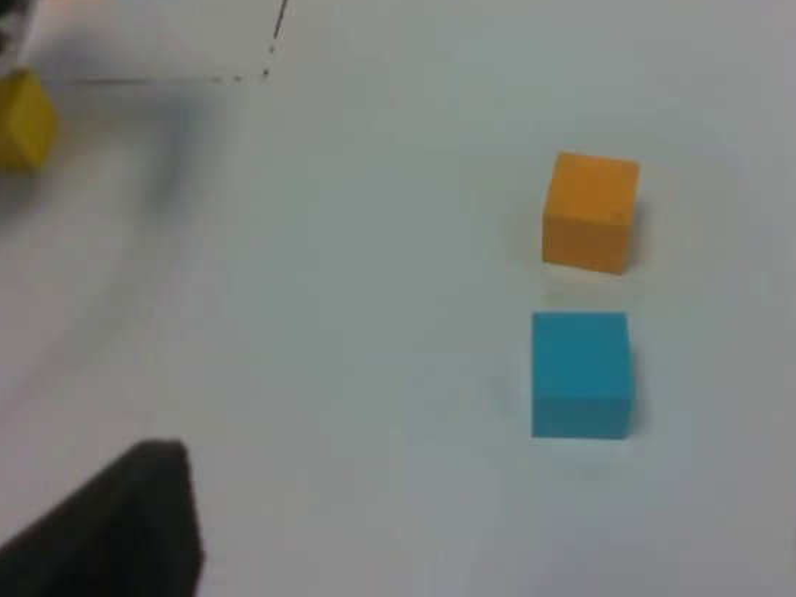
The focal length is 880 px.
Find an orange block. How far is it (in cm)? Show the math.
Pixel: (590, 209)
Endpoints: (581, 268), (595, 156)
Span in the image = sqrt((595 - 581)**2 + (268 - 156)**2) = 113 px
Real span ~ 5.6 cm
Depth = focal length * real span / span in the image = 880 * 5.6 / 113 = 43.6 cm
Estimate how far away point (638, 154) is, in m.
0.49
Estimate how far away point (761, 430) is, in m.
0.38
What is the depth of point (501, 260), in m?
0.45
